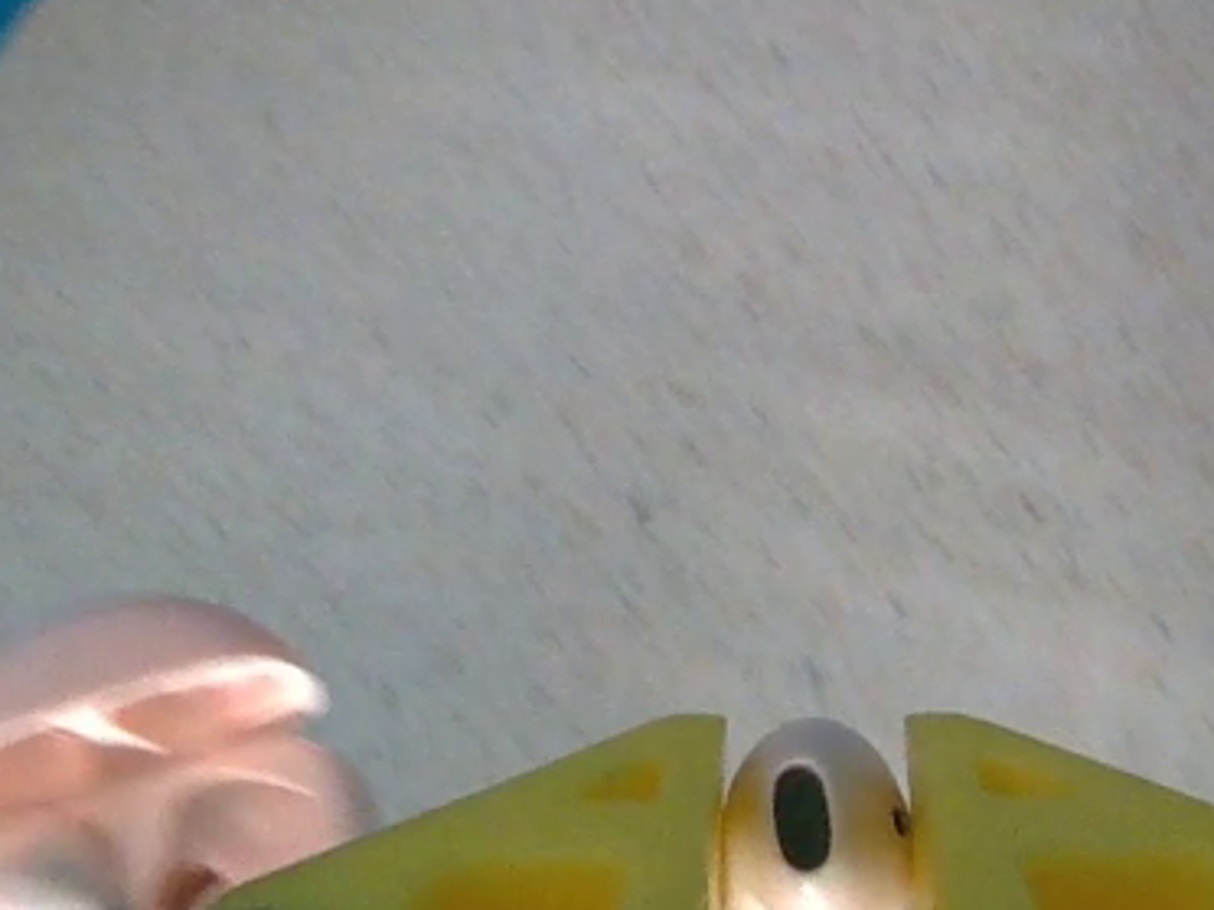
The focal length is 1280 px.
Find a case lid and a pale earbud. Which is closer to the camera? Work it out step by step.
Case lid: at (135, 683), depth ~ 14.4 cm
Pale earbud: at (817, 813), depth ~ 8.3 cm
Depths: 8.3 < 14.4
Answer: pale earbud
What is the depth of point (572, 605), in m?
0.35
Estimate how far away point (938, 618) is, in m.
0.31
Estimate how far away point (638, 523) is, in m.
0.35
